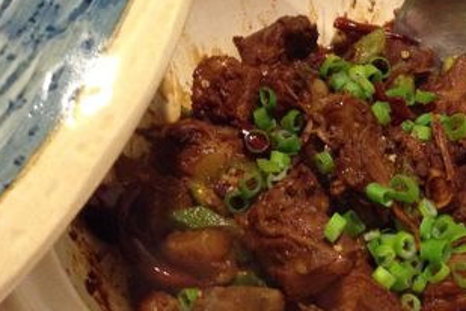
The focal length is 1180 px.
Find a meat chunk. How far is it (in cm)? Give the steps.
Position in the image: (296, 237)
Opposite edges: (278, 183), (315, 293)
Size in the image = √((315 − 278)² + (293 − 183)²) = 116 px
True size ≈ 3.9 cm
Depth = focal length × true size ÷ size in the image = 1180 × 3.9 ÷ 116 = 39.7 cm
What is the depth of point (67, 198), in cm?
32.5
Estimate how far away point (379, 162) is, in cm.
41.4
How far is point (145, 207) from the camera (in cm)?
41.6
